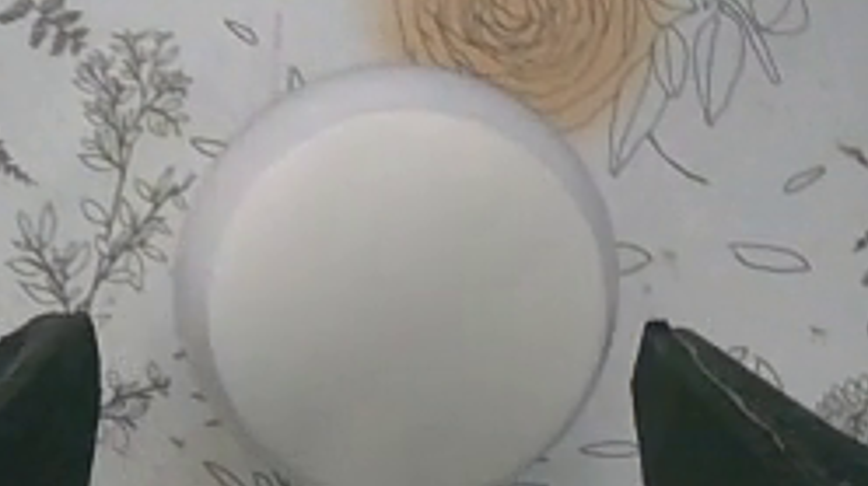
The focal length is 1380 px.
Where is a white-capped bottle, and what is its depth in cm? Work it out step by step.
Position in the image: (400, 284)
Edges: (245, 129), (554, 438)
Apparent span = √((554 − 245)² + (438 − 129)²) = 437 px
True span ≈ 4.2 cm
Distance from the camera = focal length × true span / apparent span = 1380 × 4.2 / 437 = 13.3 cm
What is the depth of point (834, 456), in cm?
10.3
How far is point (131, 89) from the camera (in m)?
0.215
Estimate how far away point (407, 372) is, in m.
0.131
